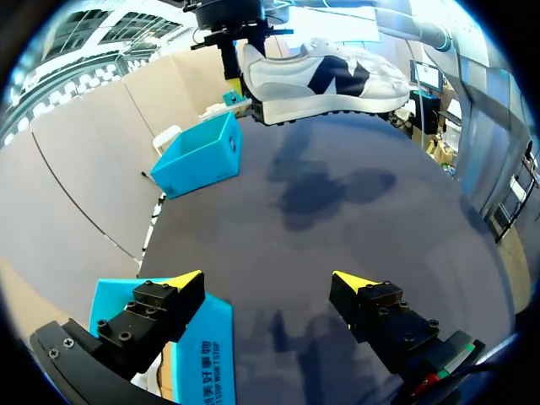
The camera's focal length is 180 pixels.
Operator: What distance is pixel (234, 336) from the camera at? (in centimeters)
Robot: About 25.2 cm.
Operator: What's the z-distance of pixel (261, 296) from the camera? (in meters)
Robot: About 0.295 m.
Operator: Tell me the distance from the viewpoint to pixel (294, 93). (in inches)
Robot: About 7.7 in.
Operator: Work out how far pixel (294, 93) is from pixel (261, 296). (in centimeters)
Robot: About 32.8 cm.
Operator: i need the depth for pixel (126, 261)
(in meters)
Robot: About 1.214 m.
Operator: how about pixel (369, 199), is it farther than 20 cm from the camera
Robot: Yes.
